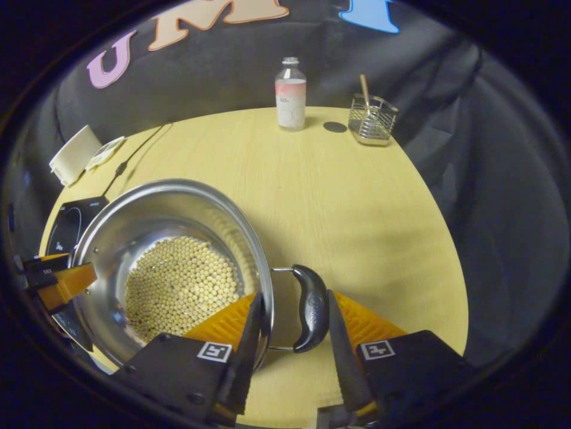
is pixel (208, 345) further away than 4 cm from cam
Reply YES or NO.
YES
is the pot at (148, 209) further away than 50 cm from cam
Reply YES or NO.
NO
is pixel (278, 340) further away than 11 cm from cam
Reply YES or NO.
YES
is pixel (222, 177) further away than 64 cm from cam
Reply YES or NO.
NO
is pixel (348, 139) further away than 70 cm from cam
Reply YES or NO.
NO
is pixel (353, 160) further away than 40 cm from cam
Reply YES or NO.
NO
